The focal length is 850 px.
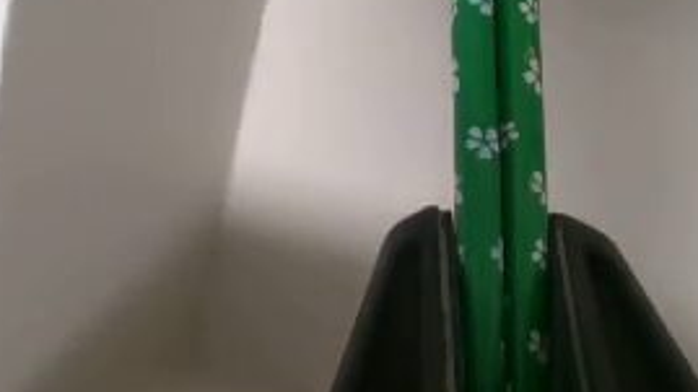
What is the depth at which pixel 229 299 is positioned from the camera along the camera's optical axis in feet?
1.135

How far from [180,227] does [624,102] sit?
169 mm

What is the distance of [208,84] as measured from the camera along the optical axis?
31.0cm

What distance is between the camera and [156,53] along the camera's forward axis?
27.7 cm

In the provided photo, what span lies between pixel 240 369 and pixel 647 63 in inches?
7.76

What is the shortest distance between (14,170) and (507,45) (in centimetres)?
15.1

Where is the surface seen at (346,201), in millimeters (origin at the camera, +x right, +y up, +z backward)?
(-1, -2, -334)

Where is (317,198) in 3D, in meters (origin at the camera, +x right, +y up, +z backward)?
(-0.012, -0.001, -0.336)

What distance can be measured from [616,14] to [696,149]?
0.188 feet

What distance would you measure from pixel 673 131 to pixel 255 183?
16.1cm

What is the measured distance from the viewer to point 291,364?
340 mm

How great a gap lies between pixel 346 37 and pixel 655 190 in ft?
0.424

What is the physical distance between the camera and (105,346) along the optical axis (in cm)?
28.9

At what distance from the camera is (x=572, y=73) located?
31.5cm

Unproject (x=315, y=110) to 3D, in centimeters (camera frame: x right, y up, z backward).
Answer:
(-1.3, 3.3, -33.4)

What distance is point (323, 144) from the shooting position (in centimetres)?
33.5

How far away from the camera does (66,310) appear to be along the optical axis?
0.875 feet

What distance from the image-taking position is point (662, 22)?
0.995ft
